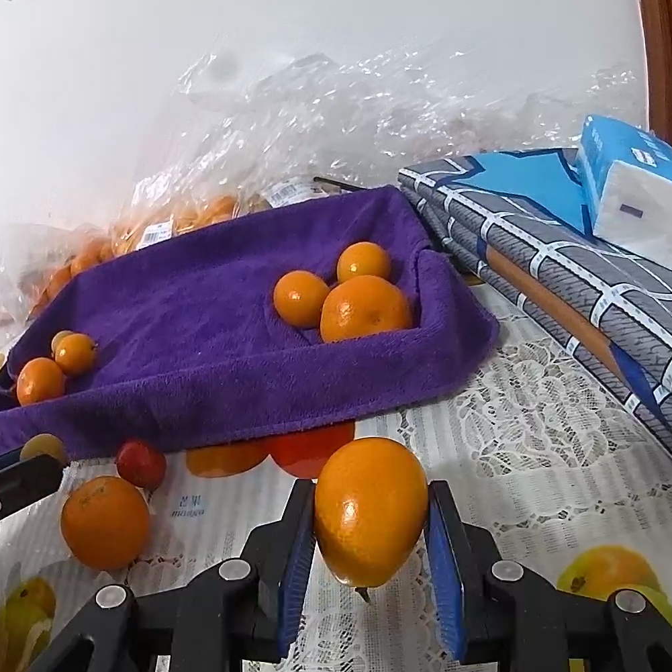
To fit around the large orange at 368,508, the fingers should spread 3cm.
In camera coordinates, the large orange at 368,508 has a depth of 10cm.
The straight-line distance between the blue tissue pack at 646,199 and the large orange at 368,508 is 23cm.
